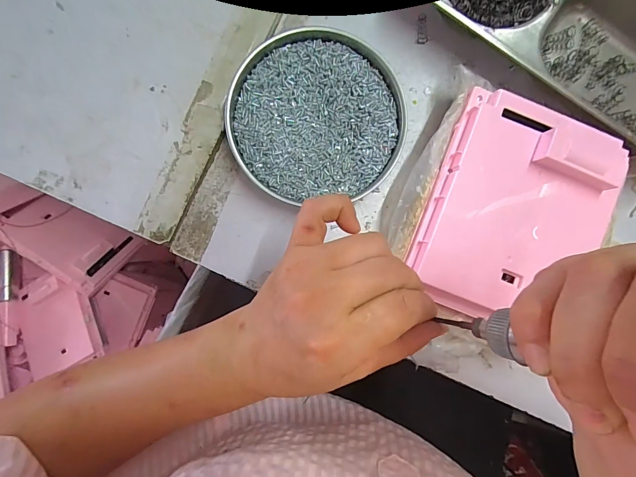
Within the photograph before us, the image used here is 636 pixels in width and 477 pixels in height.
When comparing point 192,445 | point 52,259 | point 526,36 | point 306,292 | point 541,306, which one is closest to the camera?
point 541,306

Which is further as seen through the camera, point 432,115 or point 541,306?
point 432,115

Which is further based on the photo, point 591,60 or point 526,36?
point 591,60

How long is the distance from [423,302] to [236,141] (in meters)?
0.184

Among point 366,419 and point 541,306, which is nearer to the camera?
point 541,306

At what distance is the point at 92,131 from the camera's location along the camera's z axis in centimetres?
27.6

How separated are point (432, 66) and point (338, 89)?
87 mm

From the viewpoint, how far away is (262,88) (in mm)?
276

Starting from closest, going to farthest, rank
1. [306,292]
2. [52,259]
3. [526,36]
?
[306,292] < [526,36] < [52,259]

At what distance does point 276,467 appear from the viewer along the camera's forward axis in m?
0.209

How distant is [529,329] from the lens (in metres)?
0.121

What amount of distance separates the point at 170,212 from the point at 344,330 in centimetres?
18.3

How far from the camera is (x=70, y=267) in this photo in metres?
0.505

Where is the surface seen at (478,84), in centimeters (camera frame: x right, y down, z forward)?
(12.3, -11.8, 27.1)

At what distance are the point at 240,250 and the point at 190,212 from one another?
51mm

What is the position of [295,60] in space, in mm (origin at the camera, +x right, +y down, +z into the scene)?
(-18, -140, 279)

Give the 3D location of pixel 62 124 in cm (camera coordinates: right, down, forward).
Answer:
(-19.7, -8.8, 27.3)

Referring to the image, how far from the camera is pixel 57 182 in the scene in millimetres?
275

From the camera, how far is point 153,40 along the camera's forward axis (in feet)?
0.918

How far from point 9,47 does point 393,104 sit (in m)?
0.299

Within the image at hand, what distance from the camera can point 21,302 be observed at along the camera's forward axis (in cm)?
53.9

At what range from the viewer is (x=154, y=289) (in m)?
0.580

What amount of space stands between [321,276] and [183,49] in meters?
0.224
